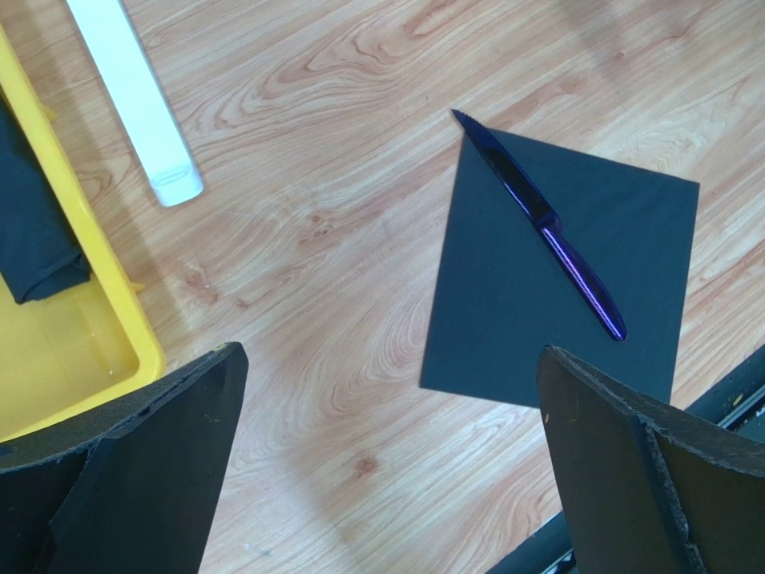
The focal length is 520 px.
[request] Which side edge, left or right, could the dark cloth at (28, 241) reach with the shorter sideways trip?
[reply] Left.
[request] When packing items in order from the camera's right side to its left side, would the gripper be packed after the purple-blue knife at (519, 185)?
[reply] Yes.
